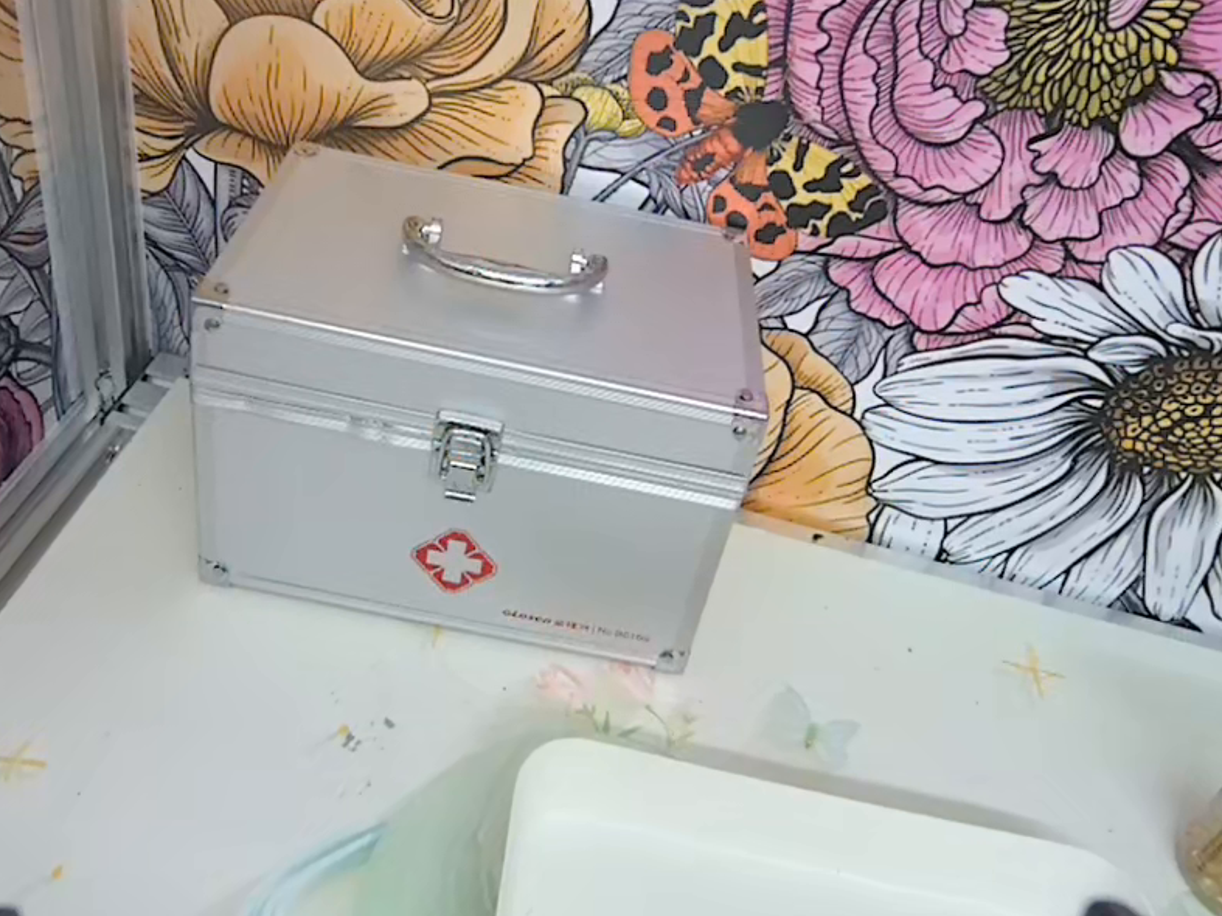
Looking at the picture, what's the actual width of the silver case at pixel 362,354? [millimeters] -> about 249 millimeters
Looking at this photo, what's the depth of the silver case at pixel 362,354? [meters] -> about 0.448 meters
